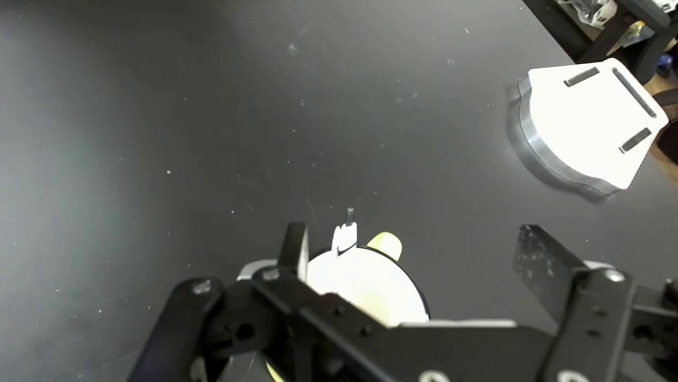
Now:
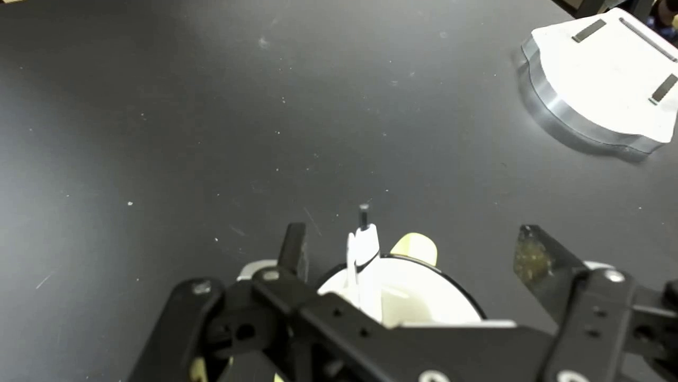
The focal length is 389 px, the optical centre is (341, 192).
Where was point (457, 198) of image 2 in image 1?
[433, 208]
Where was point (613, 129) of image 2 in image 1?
[578, 171]
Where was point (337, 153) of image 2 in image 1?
[340, 155]
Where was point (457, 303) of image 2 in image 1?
[407, 289]
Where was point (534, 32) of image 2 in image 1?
[530, 71]
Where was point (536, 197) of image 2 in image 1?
[500, 217]
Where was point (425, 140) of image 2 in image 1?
[415, 155]
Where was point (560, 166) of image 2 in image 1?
[527, 195]
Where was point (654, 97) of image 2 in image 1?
[624, 147]
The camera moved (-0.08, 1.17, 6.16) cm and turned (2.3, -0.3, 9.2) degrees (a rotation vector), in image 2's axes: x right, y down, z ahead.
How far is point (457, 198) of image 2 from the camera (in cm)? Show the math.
Match in image 1: (433, 208)
Lens distortion: small
With the camera's turn undone = (433, 208) rotated by (-2.3, 0.3, -9.2) degrees = (438, 208)
Disparity in x = 438 - 457 = -19 px
Pixels from centre = 438 - 341 = 97 px
Depth = (focal length * move right - pixels from centre * move ahead) / disparity = (389 * (-0.08) - 97 * 6.16) / (-19) = (-31.12 - 597.52) / (-19) = -628.64 / (-19) = 33.1 cm
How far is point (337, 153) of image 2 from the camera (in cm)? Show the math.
Match in image 1: (340, 155)
Lens distortion: small
With the camera's turn undone = (340, 155) rotated by (-2.3, 0.3, -9.2) degrees = (337, 171)
Disparity in y = 171 - 153 = 18 px
Pixels from centre = 171 - 192 = -21 px
Depth = (focal length * move down - pixels from centre * move ahead) / disparity = (389 * 1.17 - (-21) * 6.16) / 18 = (455.13 - (-129.36)) / 18 = 584.49 / 18 = 32.5 cm
